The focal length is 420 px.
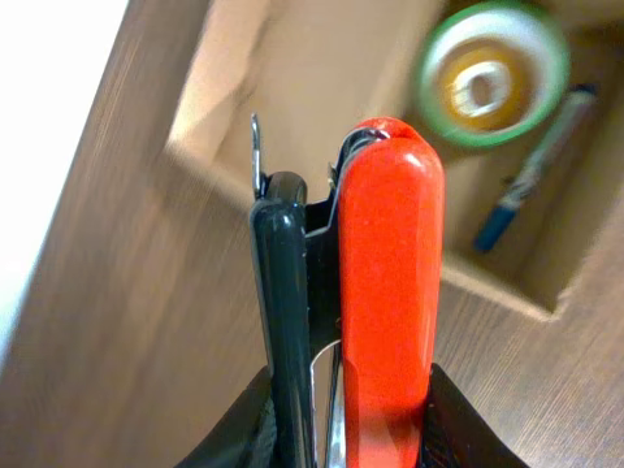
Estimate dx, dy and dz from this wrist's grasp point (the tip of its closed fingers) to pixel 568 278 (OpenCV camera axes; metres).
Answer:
(0.139, -0.008, 0.134)

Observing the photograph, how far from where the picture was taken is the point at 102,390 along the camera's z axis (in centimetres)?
45.4

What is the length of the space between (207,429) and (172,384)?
56 mm

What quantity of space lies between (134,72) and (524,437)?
467 millimetres

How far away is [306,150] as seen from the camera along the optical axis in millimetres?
314

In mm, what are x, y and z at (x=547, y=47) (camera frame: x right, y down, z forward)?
(158, -125, 267)

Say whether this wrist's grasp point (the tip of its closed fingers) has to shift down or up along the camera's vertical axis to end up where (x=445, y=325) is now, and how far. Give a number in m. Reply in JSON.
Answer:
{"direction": "down", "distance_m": 0.042}

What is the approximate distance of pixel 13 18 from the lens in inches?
13.15

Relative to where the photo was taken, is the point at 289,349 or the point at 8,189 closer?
the point at 289,349

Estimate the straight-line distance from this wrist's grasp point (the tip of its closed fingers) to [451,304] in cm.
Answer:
26.4

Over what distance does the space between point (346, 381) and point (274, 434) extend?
0.061ft

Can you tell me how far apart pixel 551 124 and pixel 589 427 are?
0.785ft

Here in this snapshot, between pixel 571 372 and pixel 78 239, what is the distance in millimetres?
466

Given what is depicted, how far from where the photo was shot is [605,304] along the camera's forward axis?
30.0 centimetres

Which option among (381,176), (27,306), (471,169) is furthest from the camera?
(27,306)

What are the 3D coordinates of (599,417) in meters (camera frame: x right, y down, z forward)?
(0.227, 0.145, 0.309)

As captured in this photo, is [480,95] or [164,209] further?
[164,209]

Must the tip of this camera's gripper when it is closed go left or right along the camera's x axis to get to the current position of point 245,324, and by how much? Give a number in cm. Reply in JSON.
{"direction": "left", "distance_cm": 6.9}

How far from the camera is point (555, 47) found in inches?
10.46

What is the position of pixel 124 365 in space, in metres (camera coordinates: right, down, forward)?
(-0.187, 0.133, 0.442)

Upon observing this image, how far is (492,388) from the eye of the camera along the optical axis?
0.332 m

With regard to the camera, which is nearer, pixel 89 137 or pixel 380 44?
pixel 380 44

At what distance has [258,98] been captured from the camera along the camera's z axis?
1.068 ft

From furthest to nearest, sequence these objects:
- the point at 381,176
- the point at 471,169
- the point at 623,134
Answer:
the point at 471,169 > the point at 623,134 > the point at 381,176

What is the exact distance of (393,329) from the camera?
72mm

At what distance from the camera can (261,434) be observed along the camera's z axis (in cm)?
7.4

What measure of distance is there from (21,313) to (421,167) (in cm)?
53.6
